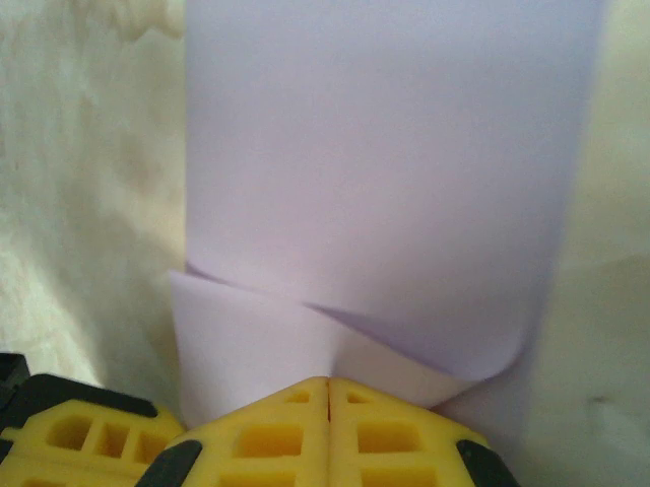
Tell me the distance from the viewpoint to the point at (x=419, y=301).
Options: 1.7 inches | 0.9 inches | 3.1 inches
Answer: 3.1 inches
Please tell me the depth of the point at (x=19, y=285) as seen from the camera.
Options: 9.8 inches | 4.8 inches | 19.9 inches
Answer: 9.8 inches
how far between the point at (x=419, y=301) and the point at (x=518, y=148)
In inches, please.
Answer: 1.3 inches
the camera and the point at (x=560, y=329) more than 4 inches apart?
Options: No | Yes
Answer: No
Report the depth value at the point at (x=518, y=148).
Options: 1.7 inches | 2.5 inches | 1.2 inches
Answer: 2.5 inches
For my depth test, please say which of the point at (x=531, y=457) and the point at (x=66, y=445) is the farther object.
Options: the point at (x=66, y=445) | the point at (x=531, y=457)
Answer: the point at (x=66, y=445)
